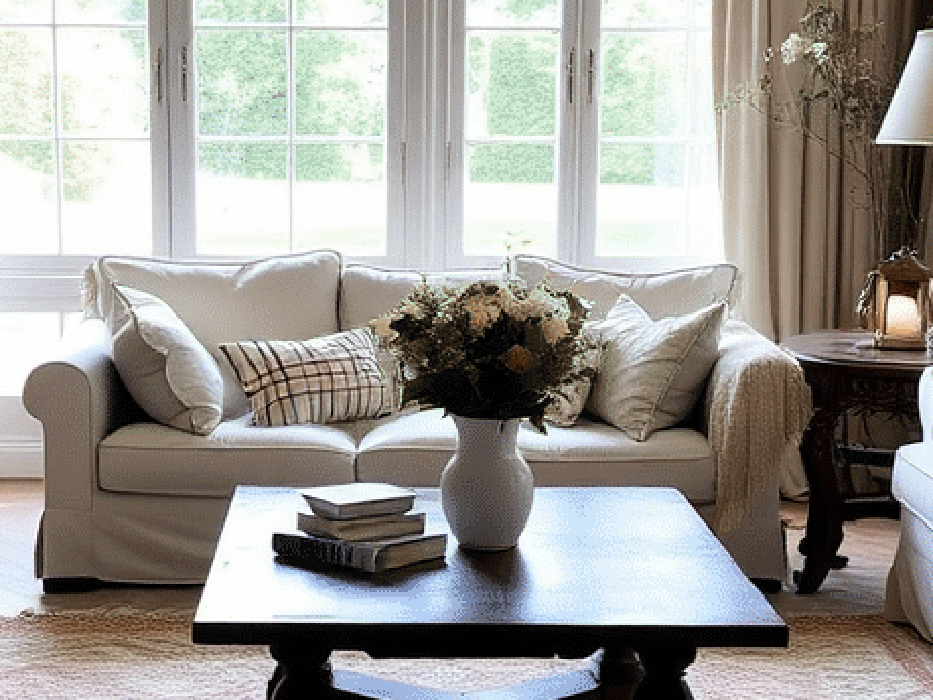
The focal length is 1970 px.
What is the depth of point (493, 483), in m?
3.695
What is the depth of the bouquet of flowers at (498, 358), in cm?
362.5
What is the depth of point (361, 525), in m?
3.611
